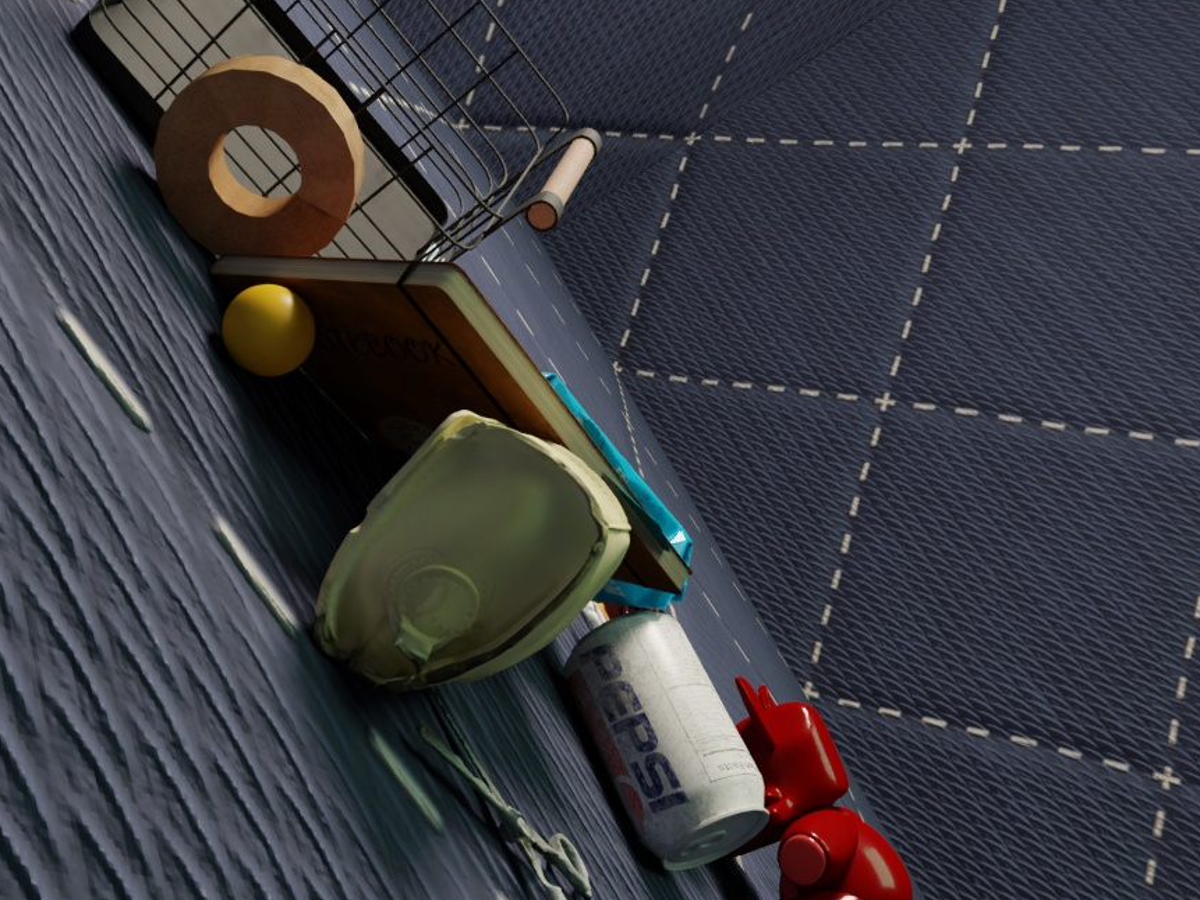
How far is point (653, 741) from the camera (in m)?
0.708
